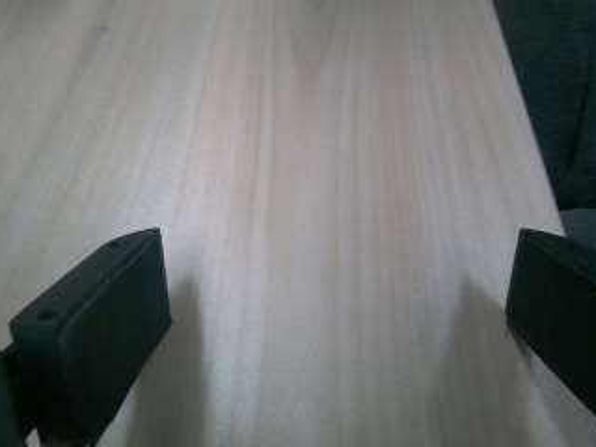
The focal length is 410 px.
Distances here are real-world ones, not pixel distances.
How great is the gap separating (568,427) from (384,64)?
0.411 feet

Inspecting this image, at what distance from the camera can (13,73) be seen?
0.143 metres

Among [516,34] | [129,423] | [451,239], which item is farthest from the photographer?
[516,34]

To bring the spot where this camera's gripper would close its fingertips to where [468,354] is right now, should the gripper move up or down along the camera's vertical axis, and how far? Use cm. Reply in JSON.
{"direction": "down", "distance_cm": 2.6}

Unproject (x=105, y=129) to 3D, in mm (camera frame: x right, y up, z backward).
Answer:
(-63, 31, -132)

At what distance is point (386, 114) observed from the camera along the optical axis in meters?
0.139

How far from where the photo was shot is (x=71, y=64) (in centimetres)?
14.5

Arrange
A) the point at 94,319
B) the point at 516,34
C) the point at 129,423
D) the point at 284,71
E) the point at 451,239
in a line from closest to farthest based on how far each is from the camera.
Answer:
the point at 94,319 → the point at 129,423 → the point at 451,239 → the point at 284,71 → the point at 516,34

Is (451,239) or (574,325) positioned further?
(451,239)

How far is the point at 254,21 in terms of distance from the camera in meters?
0.159

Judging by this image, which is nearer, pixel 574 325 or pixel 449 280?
pixel 574 325

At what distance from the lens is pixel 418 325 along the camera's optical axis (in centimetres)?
10.5

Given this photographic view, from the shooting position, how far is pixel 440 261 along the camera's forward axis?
0.114 m

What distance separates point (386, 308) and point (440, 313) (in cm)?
1.4

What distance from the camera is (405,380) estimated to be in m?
0.098

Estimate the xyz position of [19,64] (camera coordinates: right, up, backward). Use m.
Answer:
(-0.100, 0.057, -0.145)

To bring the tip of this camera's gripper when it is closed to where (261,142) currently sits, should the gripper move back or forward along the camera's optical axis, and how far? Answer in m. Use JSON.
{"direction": "forward", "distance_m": 0.018}

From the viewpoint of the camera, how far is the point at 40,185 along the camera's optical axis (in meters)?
0.121

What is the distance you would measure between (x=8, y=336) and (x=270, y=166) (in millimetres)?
83

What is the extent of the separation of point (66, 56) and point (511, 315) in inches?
6.64

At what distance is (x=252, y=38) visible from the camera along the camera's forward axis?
15.5 centimetres

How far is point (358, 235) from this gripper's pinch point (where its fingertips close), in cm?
0.9

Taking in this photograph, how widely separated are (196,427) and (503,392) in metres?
0.074

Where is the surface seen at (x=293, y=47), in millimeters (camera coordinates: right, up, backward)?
(-2, 67, -153)

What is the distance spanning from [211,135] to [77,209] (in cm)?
4.6

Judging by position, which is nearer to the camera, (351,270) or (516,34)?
(351,270)

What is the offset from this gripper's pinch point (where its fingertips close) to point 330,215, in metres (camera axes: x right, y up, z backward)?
(0.000, 0.010, -0.006)
